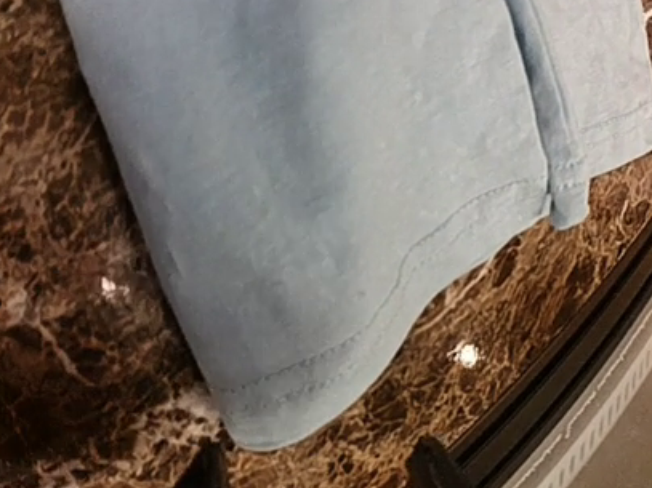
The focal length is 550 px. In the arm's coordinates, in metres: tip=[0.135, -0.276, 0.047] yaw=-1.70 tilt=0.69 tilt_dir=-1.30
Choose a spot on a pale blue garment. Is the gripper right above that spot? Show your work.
Pale blue garment: pixel (292, 26)
Spot straight below the gripper: (257, 412)
Gap right in the picture ≈ 0.010 m
Gap up in the picture ≈ 0.079 m
Picture right, in the arm's axes = (cos(yaw), sin(yaw)) = (cos(-1.70), sin(-1.70)) = (-0.129, -0.992)
Picture up, in the arm's axes = (-sin(yaw), cos(yaw)) = (0.992, -0.129)
Move = gap right × picture right + gap up × picture up = 0.010 × (-0.129, -0.992) + 0.079 × (0.992, -0.129) = (0.077, -0.020) m
New position = tip + move = (0.135, -0.276) + (0.077, -0.020) = (0.212, -0.296) m
Distance to move = √(0.077² + (-0.020)²) = 0.080 m
Lined up (within 0.02 m)? 0.080 ≥ 0.02, so no
